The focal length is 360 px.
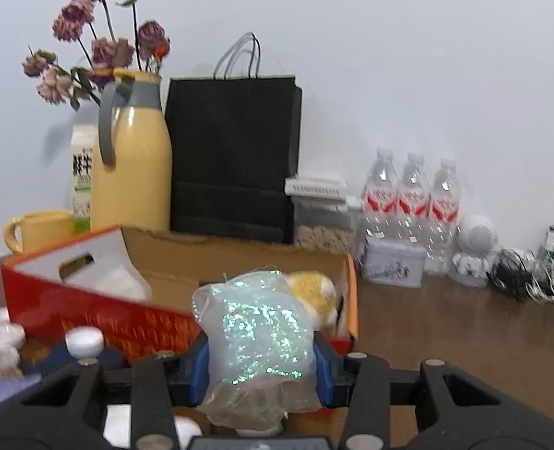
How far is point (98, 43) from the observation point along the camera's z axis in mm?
511

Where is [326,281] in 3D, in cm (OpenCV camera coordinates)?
(4.8, 5.4, 34.0)

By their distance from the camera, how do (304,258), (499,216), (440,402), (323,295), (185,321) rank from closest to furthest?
(440,402), (185,321), (323,295), (304,258), (499,216)

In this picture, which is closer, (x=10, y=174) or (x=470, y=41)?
(x=470, y=41)

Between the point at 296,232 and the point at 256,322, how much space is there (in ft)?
1.56

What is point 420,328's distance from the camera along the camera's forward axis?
39.8 centimetres

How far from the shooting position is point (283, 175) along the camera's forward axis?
58.6cm

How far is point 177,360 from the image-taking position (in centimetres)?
9.5

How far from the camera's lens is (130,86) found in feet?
1.61

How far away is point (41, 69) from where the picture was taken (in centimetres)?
60.1

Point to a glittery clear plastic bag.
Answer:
[258,343]

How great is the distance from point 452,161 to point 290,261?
0.39 metres

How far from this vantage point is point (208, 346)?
115 millimetres

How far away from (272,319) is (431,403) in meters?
0.07

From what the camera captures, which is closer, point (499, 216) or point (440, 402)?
point (440, 402)

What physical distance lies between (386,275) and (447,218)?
0.17m

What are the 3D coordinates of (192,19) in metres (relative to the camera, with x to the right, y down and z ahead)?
(-0.181, -0.462, 0.688)

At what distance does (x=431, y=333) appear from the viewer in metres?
0.39
